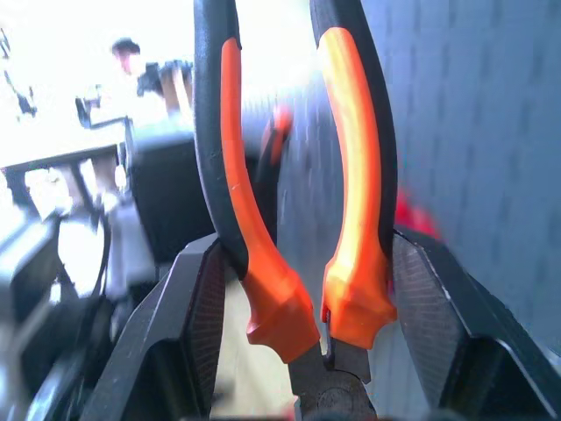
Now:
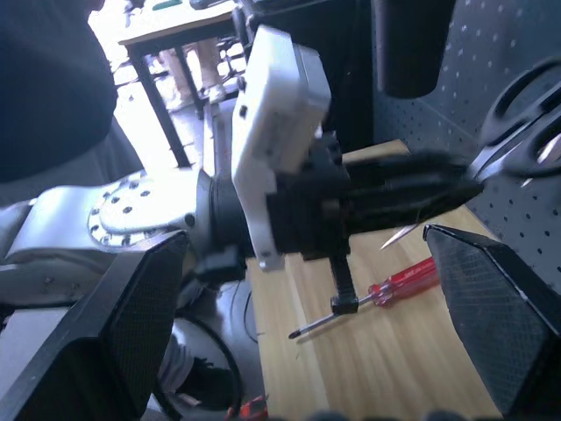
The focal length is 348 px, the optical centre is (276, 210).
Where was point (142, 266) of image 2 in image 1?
on the gripper
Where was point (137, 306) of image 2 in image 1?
on the gripper
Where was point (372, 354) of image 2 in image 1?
out of view
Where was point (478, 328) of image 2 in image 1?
on the gripper
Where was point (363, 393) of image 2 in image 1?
out of view
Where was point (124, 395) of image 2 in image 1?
on the gripper
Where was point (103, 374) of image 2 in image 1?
on the gripper
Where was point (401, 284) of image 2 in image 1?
out of view
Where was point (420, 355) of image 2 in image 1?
out of view
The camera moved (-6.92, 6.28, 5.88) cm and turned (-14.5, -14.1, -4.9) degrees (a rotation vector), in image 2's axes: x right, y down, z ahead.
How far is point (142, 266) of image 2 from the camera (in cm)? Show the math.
In image 1: it moves with the camera, so can't triangulate
Estimated depth ≈ 7.6 cm
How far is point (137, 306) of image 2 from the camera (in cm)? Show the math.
In image 1: it moves with the camera, so can't triangulate
Estimated depth ≈ 7.1 cm
